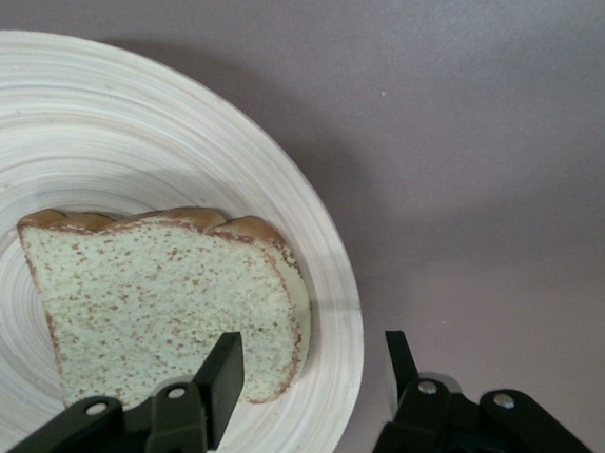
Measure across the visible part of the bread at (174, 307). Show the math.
Real span ≈ 14.1 cm
Edges: (44, 308), (308, 306)
Span in pixels = √((308 − 44)² + (308 − 306)²) = 264 px
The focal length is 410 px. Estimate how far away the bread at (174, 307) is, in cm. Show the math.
Distance from the camera = focal length × real span / span in pixels = 410 × 14.1 / 264 = 21.9 cm
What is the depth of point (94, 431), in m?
0.098
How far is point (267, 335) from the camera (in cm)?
20.8
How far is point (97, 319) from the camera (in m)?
0.216
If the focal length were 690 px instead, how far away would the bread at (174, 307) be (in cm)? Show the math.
Distance from the camera = focal length × real span / span in pixels = 690 × 14.1 / 264 = 36.9 cm
